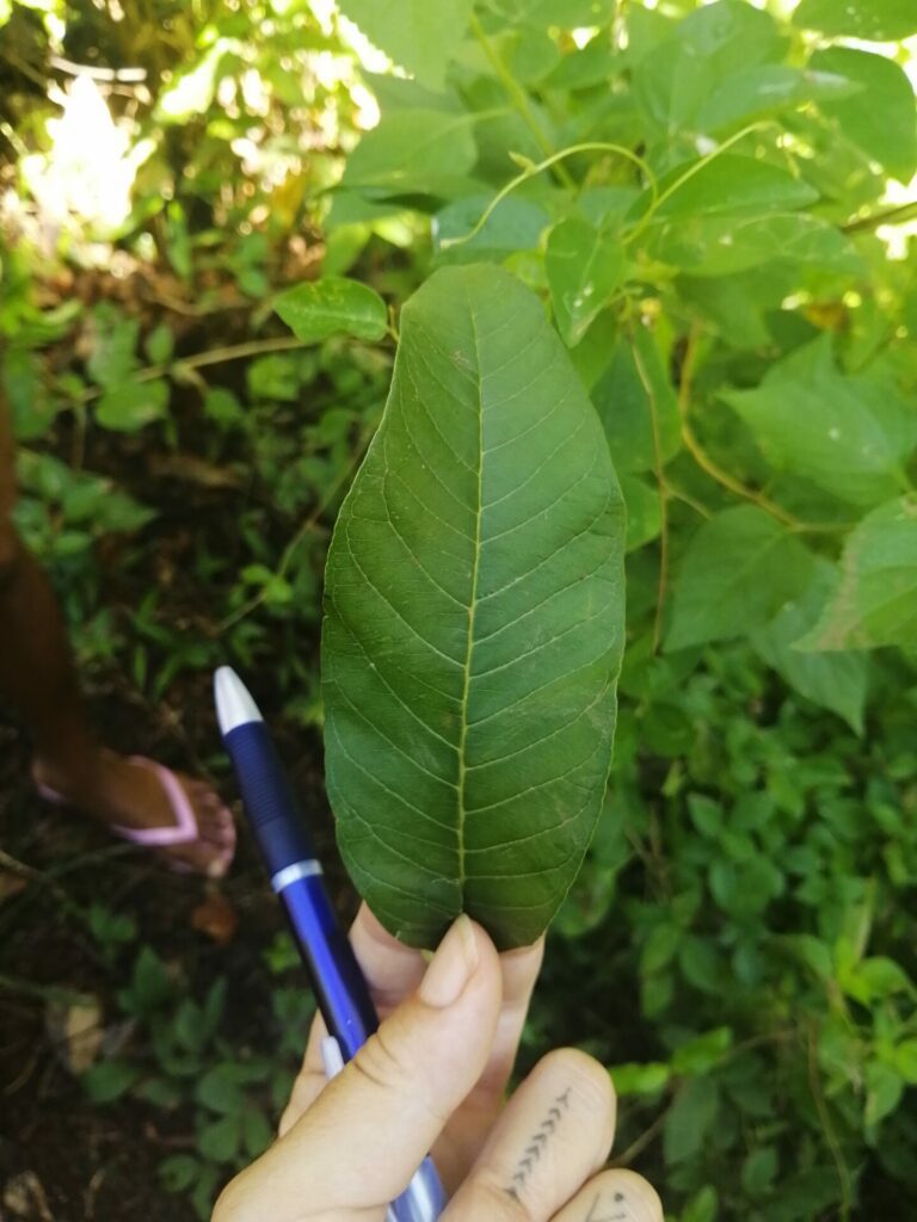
Query: Along the viewing direction, how far away is the blue pen barrel @ (300, 887)? I need it in millimeters. Return JSON.
Result: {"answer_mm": 332}
Query: Which one is closer up, pixel (346, 563) or pixel (45, 713)? Return JSON.
Result: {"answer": "pixel (346, 563)"}
Query: Distance from camera to pixel (721, 14) minus distance to pixel (494, 634): what is it? I need it in millimeters. Return JSON.
Result: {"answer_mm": 59}
